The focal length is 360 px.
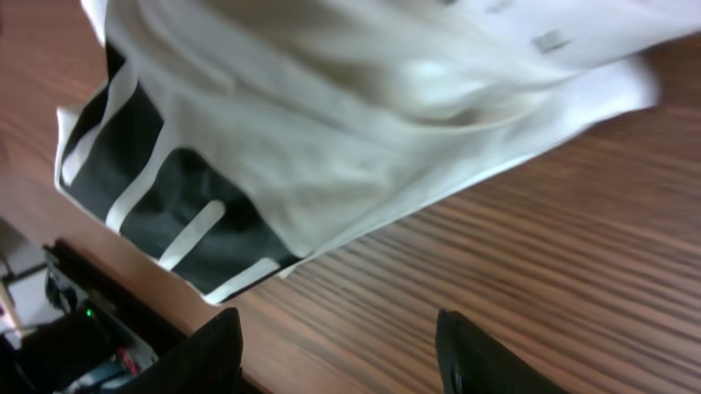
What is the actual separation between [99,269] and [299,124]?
387mm

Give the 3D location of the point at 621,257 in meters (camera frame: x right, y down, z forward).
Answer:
(0.088, 0.020, 0.113)

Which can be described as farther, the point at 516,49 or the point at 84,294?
the point at 84,294

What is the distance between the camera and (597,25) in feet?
0.30

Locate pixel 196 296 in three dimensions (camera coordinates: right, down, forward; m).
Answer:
(-0.121, 0.081, 0.284)

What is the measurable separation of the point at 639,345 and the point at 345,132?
123mm

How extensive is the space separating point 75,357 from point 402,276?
32.8 cm

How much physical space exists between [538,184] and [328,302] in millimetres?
128

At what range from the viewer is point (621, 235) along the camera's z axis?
111 mm

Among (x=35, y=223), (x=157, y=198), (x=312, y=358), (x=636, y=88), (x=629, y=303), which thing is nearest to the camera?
(x=636, y=88)

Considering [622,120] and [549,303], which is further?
[549,303]

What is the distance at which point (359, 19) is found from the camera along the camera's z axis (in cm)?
11.5

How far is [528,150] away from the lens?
0.11m

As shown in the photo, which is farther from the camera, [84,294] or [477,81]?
[84,294]

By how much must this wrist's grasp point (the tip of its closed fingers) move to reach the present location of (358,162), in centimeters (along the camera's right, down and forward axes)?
(0.4, -4.6, 2.6)

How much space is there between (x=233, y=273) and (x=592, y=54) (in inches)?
5.93

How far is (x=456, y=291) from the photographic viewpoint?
152 millimetres

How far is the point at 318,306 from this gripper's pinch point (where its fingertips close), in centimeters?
11.6

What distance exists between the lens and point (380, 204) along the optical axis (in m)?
0.13

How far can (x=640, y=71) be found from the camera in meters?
0.10

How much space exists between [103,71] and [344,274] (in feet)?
0.69

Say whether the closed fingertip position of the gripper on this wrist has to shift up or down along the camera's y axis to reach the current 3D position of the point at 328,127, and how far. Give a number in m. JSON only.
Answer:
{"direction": "up", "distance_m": 0.058}

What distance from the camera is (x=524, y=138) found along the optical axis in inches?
4.31

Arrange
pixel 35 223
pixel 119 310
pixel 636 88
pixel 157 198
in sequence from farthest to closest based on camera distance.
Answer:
pixel 35 223
pixel 119 310
pixel 157 198
pixel 636 88

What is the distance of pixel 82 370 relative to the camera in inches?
12.47

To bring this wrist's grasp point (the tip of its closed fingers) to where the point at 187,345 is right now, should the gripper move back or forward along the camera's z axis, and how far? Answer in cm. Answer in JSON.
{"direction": "back", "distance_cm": 2.5}

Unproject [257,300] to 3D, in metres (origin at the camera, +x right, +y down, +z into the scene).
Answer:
(-0.060, 0.070, 0.238)
